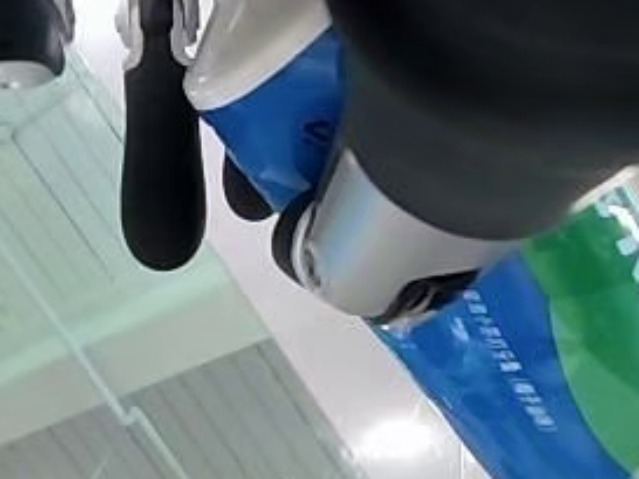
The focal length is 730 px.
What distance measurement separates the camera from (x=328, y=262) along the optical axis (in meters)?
0.109

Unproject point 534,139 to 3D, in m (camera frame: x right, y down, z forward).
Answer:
(0.021, -0.010, 0.072)

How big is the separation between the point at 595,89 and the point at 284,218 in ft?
0.201

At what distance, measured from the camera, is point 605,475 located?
138 millimetres

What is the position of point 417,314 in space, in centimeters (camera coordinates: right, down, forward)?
(1.5, 1.1, 11.5)

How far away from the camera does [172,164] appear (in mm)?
138

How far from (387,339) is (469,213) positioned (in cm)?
5.4

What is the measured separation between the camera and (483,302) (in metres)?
0.129

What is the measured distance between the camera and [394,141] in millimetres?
81

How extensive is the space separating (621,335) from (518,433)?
0.083ft

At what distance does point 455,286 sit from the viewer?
107 millimetres

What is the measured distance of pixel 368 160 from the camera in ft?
0.286

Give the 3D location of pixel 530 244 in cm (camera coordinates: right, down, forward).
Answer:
(3.4, 0.1, 12.4)

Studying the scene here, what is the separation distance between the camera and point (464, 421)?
0.140m

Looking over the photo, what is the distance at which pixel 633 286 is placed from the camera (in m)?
0.129
